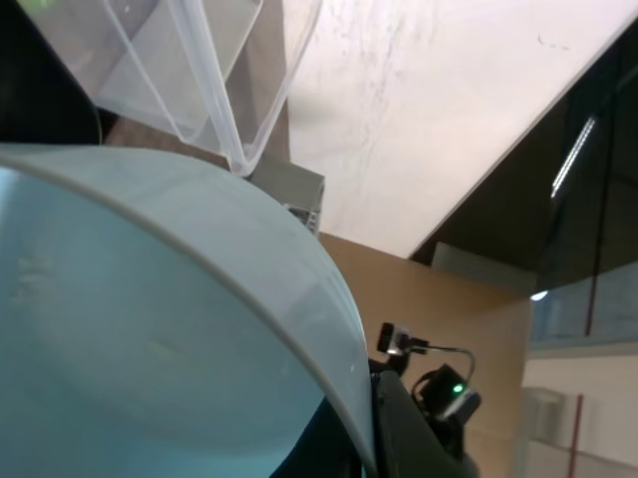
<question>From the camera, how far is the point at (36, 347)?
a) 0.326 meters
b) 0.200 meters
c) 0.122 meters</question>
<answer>c) 0.122 meters</answer>
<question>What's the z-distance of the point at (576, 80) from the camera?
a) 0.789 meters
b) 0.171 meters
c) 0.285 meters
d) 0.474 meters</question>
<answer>d) 0.474 meters</answer>
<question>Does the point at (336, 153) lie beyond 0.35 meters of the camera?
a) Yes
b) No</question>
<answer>a) Yes</answer>
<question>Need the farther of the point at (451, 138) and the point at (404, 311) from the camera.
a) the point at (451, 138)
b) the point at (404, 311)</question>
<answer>b) the point at (404, 311)</answer>
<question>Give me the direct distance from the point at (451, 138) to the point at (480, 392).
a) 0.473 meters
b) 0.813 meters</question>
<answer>b) 0.813 meters</answer>
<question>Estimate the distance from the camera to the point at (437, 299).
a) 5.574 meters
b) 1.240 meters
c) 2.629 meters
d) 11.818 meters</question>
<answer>b) 1.240 meters</answer>
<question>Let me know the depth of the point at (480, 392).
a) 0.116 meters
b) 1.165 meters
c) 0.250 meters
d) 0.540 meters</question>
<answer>b) 1.165 meters</answer>
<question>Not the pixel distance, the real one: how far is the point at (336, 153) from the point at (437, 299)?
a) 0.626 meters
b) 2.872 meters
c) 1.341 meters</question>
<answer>a) 0.626 meters</answer>
